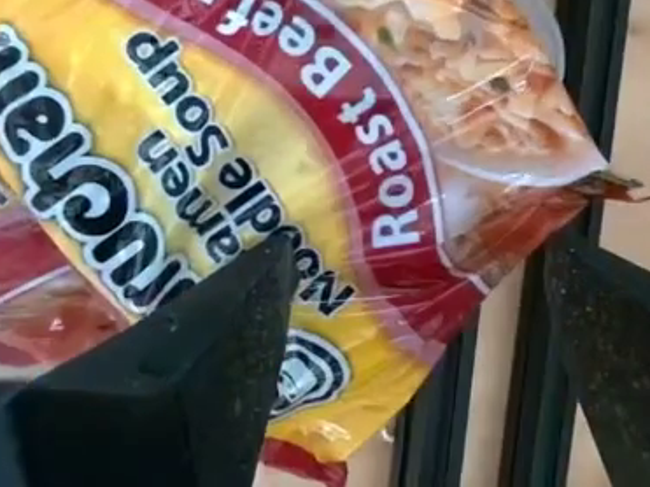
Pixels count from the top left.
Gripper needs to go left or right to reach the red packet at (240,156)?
Left, judging by the image.
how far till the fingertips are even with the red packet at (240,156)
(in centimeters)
Approx. 1.9 cm.
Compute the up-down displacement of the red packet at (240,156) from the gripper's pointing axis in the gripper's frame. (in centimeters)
A correction of 1.6 cm up.
